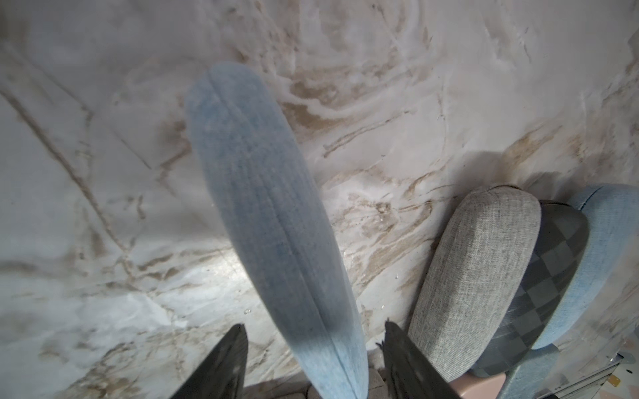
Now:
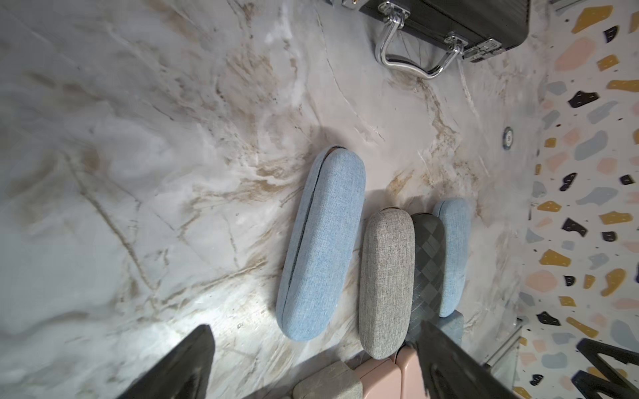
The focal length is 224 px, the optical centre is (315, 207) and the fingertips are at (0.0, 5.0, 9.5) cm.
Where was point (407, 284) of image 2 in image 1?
[501, 308]
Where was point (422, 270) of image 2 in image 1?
[528, 289]
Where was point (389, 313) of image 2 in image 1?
[460, 340]
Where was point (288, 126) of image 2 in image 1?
[360, 3]
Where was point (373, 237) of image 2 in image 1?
[468, 229]
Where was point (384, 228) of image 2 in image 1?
[492, 219]
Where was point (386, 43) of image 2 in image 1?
out of view
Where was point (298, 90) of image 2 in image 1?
out of view
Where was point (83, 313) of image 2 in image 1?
[29, 265]
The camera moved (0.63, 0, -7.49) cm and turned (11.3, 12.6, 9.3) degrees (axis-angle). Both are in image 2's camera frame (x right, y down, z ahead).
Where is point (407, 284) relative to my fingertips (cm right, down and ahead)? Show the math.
Same point in image 1: (501, 308)
Lens distortion: small
Corrected for the turn = (501, 308) rotated by (-11.3, -12.6, -9.3) degrees = (458, 319)
Shift in x = 458 − 407 = 51 px
Pixels from centre = 458 − 315 = 143 px
Depth = (focal length × move right − pixels from centre × move ahead) ÷ shift = (224 × 0.63 − 143 × (-7.49)) ÷ 51 = (141.12 − (-1071.07)) ÷ 51 = 1212.19 ÷ 51 = 23.8 cm
Right of the camera ≈ 9.8 cm
Down from the camera ≈ 7.6 cm
Offset = (right, down, depth) − fingertips = (9.8, 7.6, 23.8) − (0.0, 5.0, 9.5) = (9.8, 2.6, 14.3) cm
Between the fingers? no
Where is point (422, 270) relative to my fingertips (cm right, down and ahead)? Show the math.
Same point in image 1: (528, 289)
Lens distortion: small
Corrected for the turn = (528, 289) rotated by (-11.3, -12.6, -9.3) degrees = (472, 294)
Shift in x = 472 − 422 = 50 px
Pixels from centre = 472 − 315 = 157 px
Depth = (focal length × move right − pixels from centre × move ahead) ÷ shift = (224 × 0.63 − 157 × (-7.49)) ÷ 50 = (141.12 − (-1175.93)) ÷ 50 = 1317.05 ÷ 50 = 26.3 cm
Right of the camera ≈ 12.6 cm
Down from the camera ≈ 6.9 cm
Offset = (right, down, depth) − fingertips = (12.6, 6.9, 26.3) − (0.0, 5.0, 9.5) = (12.6, 1.9, 16.8) cm
Between the fingers? no
